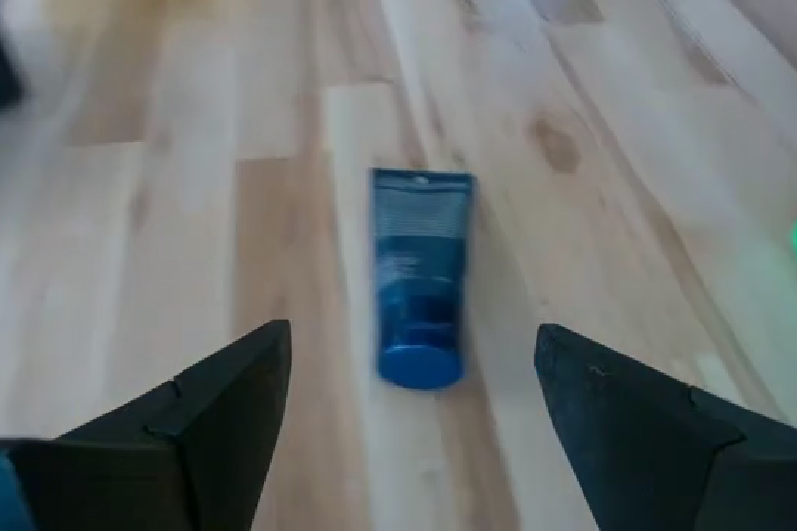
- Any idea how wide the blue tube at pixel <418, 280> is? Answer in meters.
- 0.031 m or so.
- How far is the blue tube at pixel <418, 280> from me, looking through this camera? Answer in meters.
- The blue tube at pixel <418, 280> sits about 0.160 m away.
